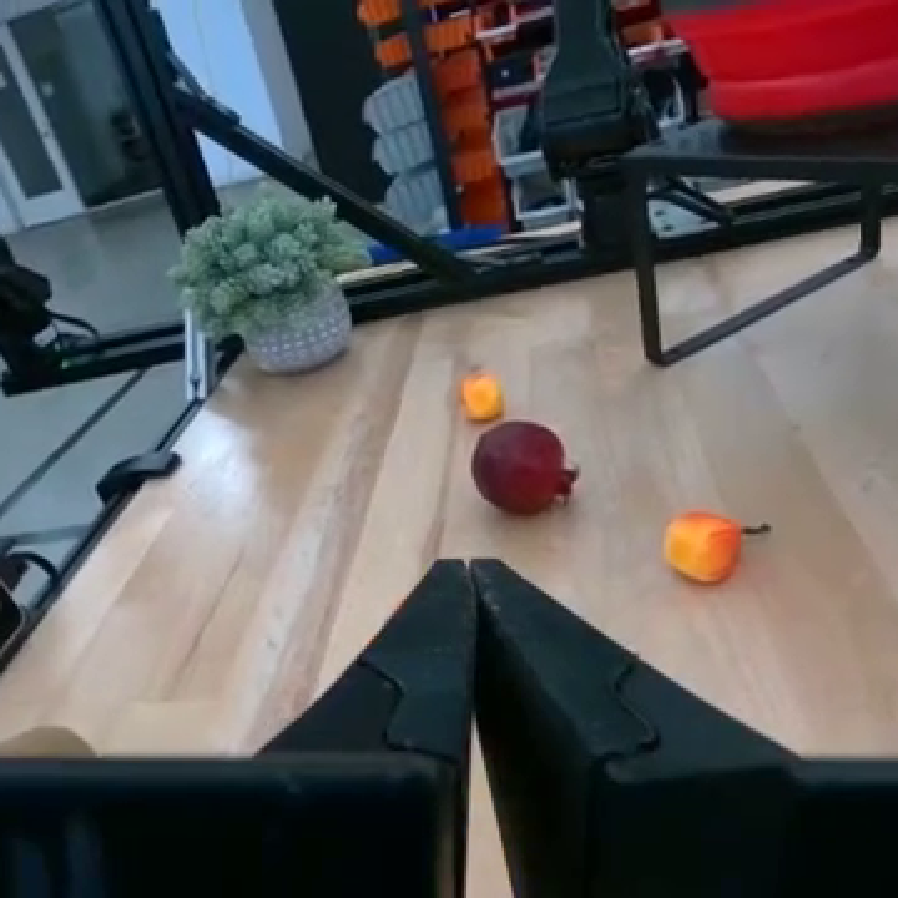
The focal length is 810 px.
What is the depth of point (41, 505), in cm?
262.7
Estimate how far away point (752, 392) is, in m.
0.466
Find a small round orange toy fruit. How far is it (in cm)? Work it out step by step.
Position in the image: (707, 535)
Endpoints: (664, 539), (740, 555)
Apparent size = √((740 − 664)² + (555 − 539)²) = 78 px
True size ≈ 3.1 cm
Depth = focal length × true size ÷ apparent size = 810 × 3.1 ÷ 78 = 32.2 cm
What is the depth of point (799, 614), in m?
0.314
